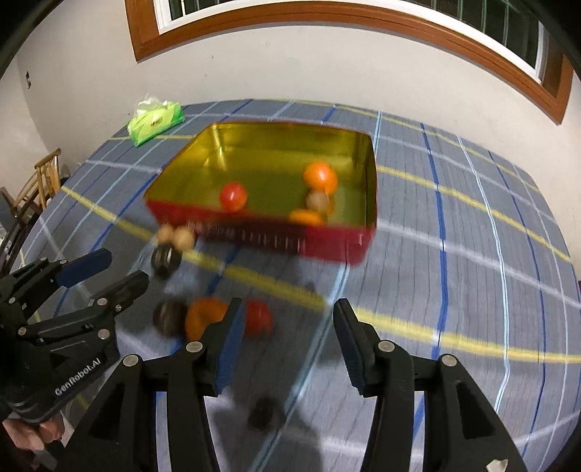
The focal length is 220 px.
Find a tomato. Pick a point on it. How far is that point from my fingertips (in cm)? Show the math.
Where the fingertips would meet: at (291, 308), depth ≈ 12.9 cm
Tomato: at (258, 316), depth ≈ 15.5 cm
Forward = object depth − fingertip depth = 15.5 − 12.9 = 2.6 cm
Right of the fingertips ≈ -2.3 cm
Down from the fingertips ≈ 1.4 cm
Total distance = √(forward² + right² + down²) = √(2.6² + (-2.3)² + 1.4²) = 3.7 cm
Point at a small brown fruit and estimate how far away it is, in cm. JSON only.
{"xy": [316, 202], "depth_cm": 22.1}
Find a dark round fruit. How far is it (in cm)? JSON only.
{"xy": [165, 260], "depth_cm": 18.8}
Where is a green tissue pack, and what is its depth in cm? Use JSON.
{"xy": [155, 118], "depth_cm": 37.6}
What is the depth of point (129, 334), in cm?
16.4
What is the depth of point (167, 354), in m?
0.16
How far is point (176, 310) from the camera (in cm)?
15.7
